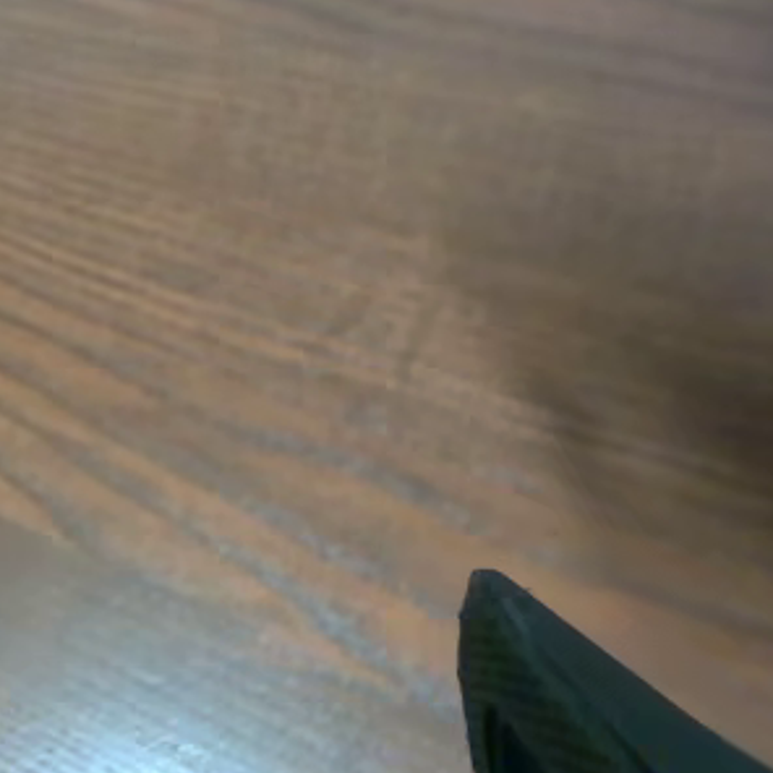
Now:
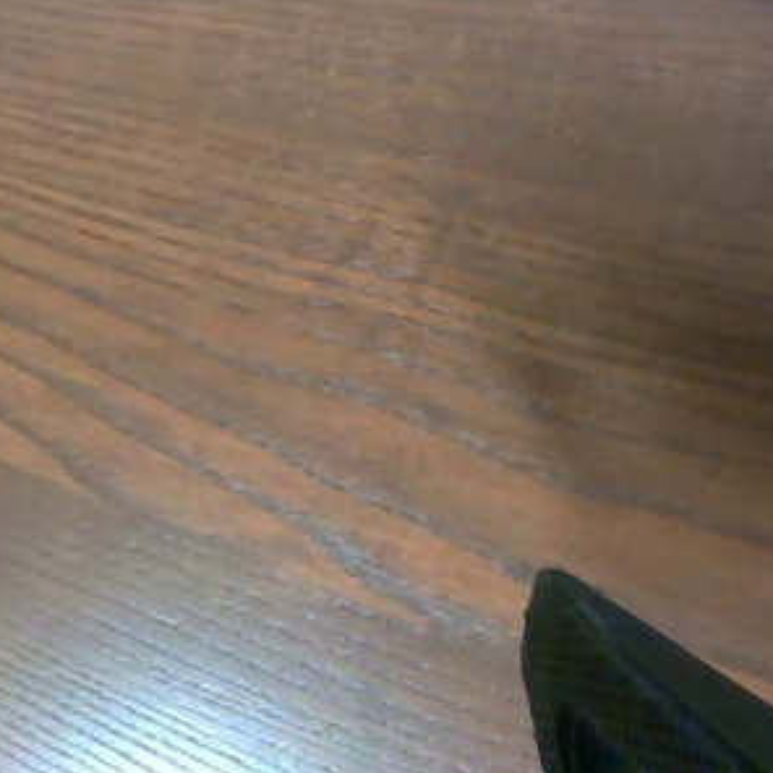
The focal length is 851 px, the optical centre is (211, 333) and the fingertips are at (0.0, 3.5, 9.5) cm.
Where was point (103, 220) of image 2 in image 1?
[103, 280]
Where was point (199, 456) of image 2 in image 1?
[188, 518]
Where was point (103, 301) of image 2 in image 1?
[100, 360]
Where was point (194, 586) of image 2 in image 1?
[177, 647]
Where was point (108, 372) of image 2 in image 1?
[101, 429]
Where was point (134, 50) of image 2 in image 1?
[142, 117]
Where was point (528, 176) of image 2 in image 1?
[516, 260]
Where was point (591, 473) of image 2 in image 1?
[568, 554]
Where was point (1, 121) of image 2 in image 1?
[8, 178]
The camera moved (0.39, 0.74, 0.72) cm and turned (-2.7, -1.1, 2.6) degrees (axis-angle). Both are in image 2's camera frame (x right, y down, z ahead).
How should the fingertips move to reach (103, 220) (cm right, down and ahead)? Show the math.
Same point in image 1: (103, 280)
Lens distortion: small
Corrected for the turn = (103, 280) rotated by (2.7, 1.1, -2.6) degrees = (116, 244)
Disparity in y = 244 - 220 = 24 px
Pixels from centre = 244 - 333 = -89 px
Depth = (focal length * move down - pixels from centre * move ahead) / disparity = (851 * 0.74 - (-89) * 0.72) / 24 = (629.74 - (-64.08)) / 24 = 693.82 / 24 = 28.9 cm
Right of the camera = (x - centre x) * depth / focal length = (103 - 211) * 28.9 / 851 = -3.7 cm
Down from the camera = (y - centre y) * depth / focal length = (220 - 333) * 28.9 / 851 = -3.8 cm
From the fingertips = (right, down, depth) - fingertips = (-3.7, -3.8, 28.9) - (0.0, 3.5, 9.5) = (-3.7, -7.3, 19.4) cm
Between the fingers? no
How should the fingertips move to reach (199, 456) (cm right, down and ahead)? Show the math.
Same point in image 1: (188, 518)
Lens distortion: small
Corrected for the turn = (188, 518) rotated by (2.7, 1.1, -2.6) degrees = (212, 477)
Disparity in y = 477 - 456 = 21 px
Pixels from centre = 477 - 333 = 144 px
Depth = (focal length * move down - pixels from centre * move ahead) / disparity = (851 * 0.74 - 144 * 0.72) / 21 = (629.74 - 103.68) / 21 = 526.06 / 21 = 25.1 cm
Right of the camera = (x - centre x) * depth / focal length = (199 - 211) * 25.1 / 851 = -0.4 cm
Down from the camera = (y - centre y) * depth / focal length = (456 - 333) * 25.1 / 851 = 3.6 cm
From the fingertips = (right, down, depth) - fingertips = (-0.4, 3.6, 25.1) - (0.0, 3.5, 9.5) = (-0.4, 0.1, 15.6) cm
Between the fingers? no
